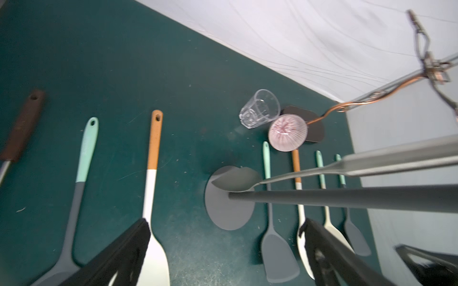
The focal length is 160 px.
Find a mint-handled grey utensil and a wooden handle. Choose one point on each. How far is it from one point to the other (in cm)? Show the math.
Mint-handled grey utensil: pixel (64, 268), depth: about 23.9 cm
Wooden handle: pixel (156, 118), depth: about 36.3 cm
Difference in the image plane: about 24.0 cm
Depth difference = 36.3 - 23.9 = 12.4 cm
Straight-line distance = sqrt(difference in the image plane^2 + depth difference^2) = sqrt(24.0^2 + 12.4^2) = 27.0 cm
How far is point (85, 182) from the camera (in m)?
0.28
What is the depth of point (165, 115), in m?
0.38
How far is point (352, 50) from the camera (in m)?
0.55
